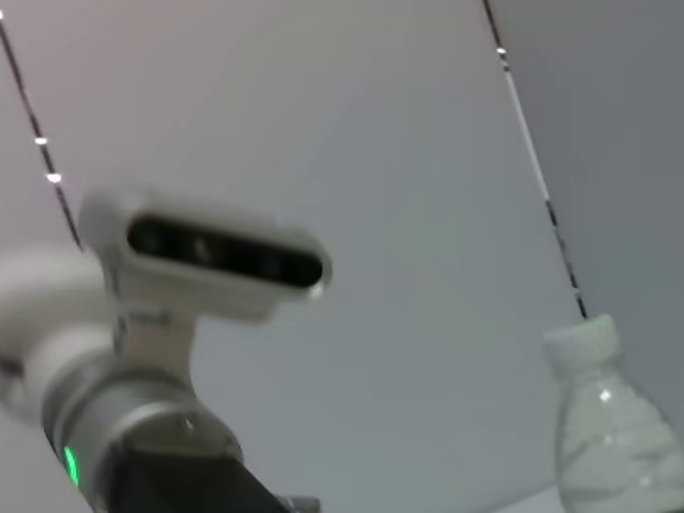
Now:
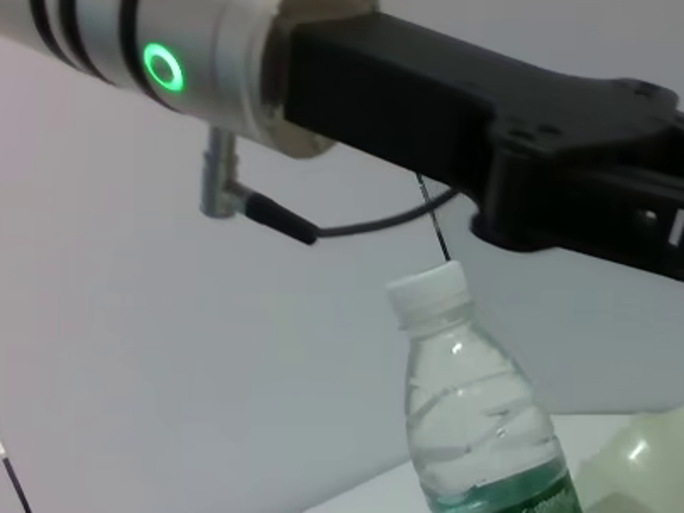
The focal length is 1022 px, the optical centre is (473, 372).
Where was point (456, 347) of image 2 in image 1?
[605, 396]
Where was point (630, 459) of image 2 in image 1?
out of view
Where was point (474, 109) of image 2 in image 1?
moved
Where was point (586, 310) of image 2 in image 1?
out of view
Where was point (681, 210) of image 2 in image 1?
moved
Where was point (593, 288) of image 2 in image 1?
out of view
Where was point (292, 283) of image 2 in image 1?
[430, 320]
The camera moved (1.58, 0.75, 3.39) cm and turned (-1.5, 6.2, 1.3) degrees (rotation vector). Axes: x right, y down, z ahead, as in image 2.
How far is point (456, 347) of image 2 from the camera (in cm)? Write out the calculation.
Same point in image 1: (605, 396)
Lens distortion: small
Without the rotation = (605, 396) rotated by (1.5, -6.2, -1.3) degrees = (494, 367)
Disparity in x = 494 - 456 = 38 px
Pixels from centre = 494 - 473 = 21 px
Depth = (focal length · move right - pixels from centre · move ahead) / disparity = (1022 · 1.58 - 21 · 3.39) / 38 = (1614.76 - 71.19) / 38 = 1543.57 / 38 = 40.6 cm
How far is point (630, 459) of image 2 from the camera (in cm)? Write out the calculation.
Same point in image 1: out of view, so can't triangulate
Estimated depth ≈ 54.5 cm
